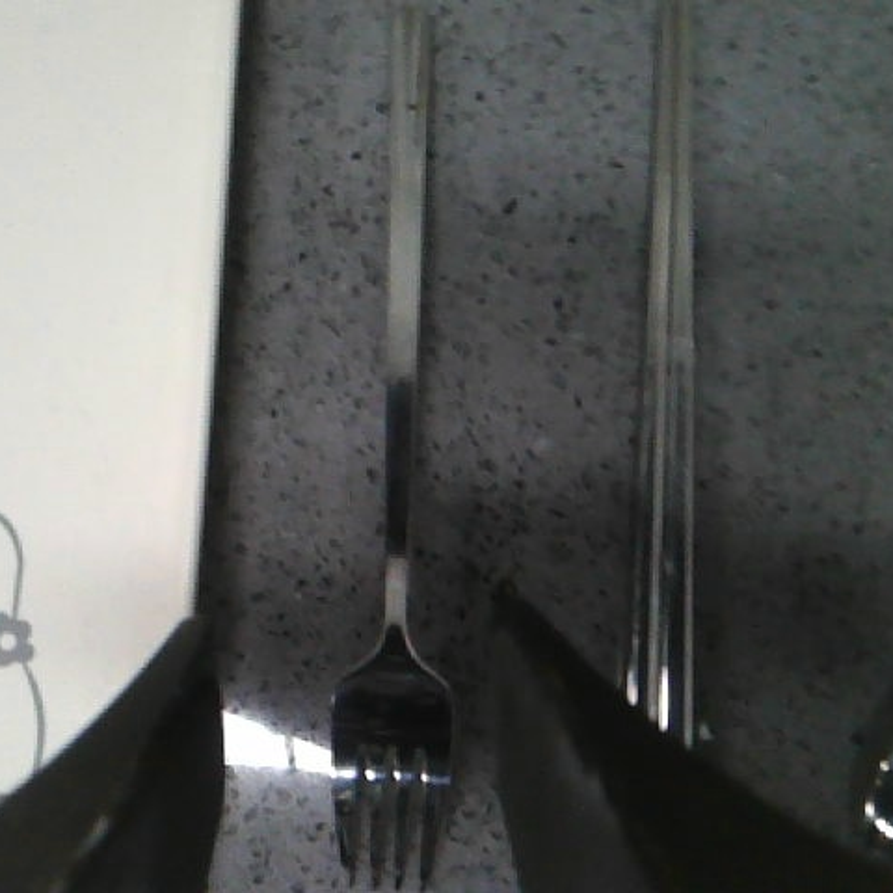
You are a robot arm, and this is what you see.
Q1. In the camera image, which side of the slim shiny silver utensil @ (657, 683), right or left, is the one nearer the gripper?
A1. left

Q2. Once the picture is given a quarter turn to the right, is the slim shiny silver utensil @ (657, 683) positioned higher or lower than the fork @ (393, 706)?
A2. lower

